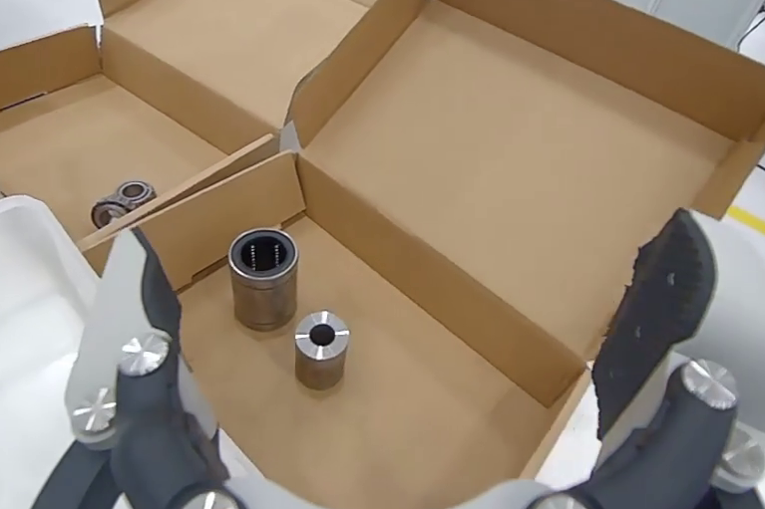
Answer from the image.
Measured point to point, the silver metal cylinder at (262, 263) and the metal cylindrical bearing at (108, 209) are 6 inches apart.
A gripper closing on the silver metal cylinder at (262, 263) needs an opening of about 2 inches.
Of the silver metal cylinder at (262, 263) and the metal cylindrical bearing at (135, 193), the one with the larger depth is the metal cylindrical bearing.
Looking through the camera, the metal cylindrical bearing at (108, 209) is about 16 inches away.
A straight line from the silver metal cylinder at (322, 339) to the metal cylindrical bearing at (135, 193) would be 10 inches long.
